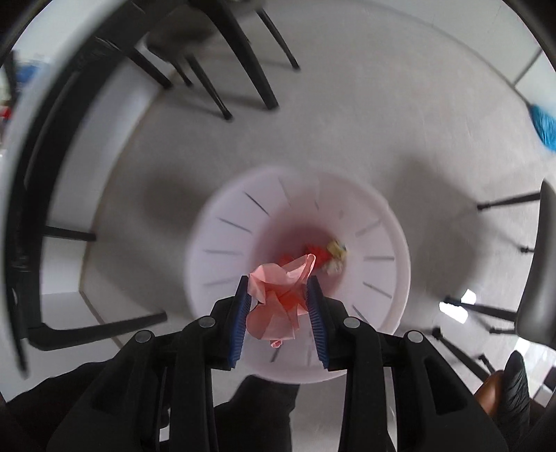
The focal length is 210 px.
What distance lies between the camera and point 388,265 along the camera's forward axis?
0.785ft

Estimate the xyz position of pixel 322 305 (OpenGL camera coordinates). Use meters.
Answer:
(0.020, -0.035, -0.092)

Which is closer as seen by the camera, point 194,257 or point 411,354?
point 411,354

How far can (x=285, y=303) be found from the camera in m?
0.111

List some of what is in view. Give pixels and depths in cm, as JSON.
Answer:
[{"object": "crumpled pink plastic bag", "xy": [276, 296], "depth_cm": 11.2}, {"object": "white trash bin", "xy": [243, 229], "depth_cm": 32.4}]

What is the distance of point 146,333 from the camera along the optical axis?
0.208 feet

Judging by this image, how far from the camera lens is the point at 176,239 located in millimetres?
856

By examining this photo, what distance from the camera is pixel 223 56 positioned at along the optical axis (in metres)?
0.923

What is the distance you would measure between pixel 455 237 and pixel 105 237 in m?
1.744

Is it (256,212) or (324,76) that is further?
(324,76)

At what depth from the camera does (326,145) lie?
0.769m

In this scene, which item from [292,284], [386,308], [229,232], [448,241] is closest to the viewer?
[292,284]

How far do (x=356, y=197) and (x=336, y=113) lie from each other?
2.343 ft

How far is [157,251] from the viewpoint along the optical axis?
87.3 cm

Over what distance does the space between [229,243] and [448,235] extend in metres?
0.815

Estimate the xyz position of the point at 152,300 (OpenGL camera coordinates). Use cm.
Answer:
(-59.9, -34.5, -86.3)

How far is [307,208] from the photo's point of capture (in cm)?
34.5

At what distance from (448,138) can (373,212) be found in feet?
2.893
